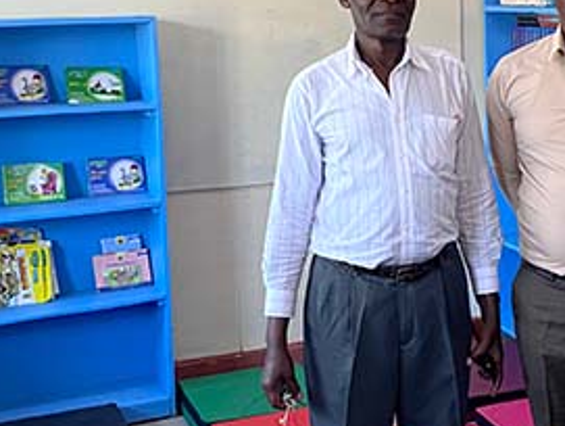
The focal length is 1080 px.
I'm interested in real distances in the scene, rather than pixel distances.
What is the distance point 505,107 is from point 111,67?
6.61 ft

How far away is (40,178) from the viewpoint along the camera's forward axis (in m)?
4.19

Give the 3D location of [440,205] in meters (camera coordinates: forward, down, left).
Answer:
(2.45, -0.02, -0.36)

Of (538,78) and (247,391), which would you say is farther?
(247,391)

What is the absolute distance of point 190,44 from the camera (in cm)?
437

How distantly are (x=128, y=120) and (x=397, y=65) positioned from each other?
6.79 feet

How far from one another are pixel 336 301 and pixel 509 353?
229 centimetres

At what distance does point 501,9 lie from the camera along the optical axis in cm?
458

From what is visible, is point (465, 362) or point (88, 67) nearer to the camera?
point (465, 362)

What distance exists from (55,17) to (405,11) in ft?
6.40

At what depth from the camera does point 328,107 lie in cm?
240

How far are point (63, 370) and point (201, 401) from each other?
1.90ft

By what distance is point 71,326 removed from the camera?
4.37 m

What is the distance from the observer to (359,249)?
2.41 metres

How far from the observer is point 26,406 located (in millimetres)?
4291

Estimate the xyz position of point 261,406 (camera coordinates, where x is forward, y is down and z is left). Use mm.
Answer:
(4138, 730, 75)

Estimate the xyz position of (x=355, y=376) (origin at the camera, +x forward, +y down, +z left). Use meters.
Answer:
(2.43, 0.37, -0.16)

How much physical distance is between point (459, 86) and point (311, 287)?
22.9 inches

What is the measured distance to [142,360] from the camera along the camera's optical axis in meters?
4.44

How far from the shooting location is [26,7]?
13.6 ft

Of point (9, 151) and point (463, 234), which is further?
point (9, 151)
